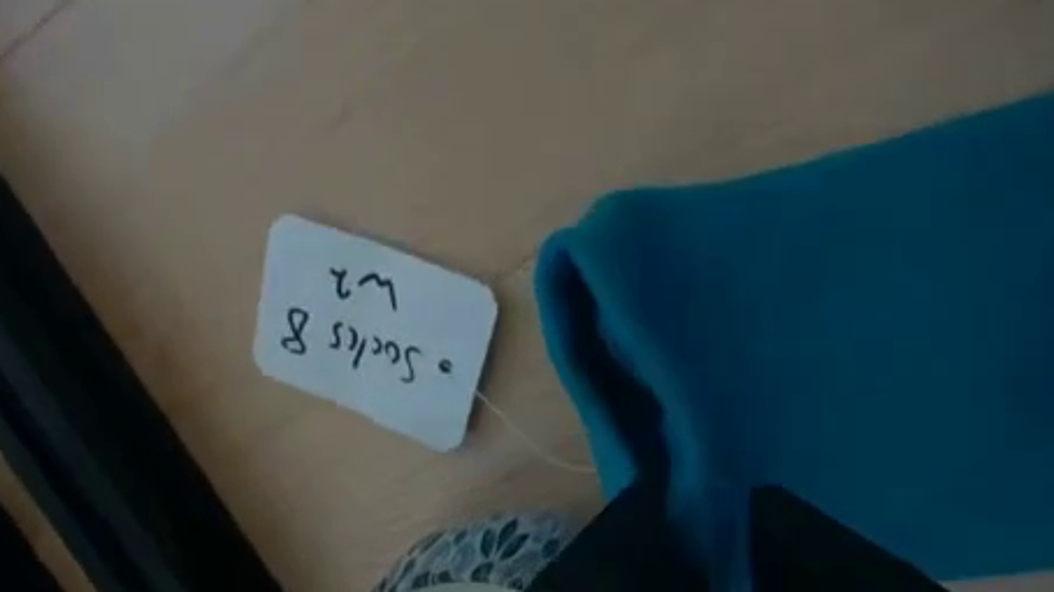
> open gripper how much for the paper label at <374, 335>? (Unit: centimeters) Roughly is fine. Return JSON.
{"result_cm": 3}
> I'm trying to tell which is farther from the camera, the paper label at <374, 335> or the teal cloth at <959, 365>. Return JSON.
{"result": "paper label"}
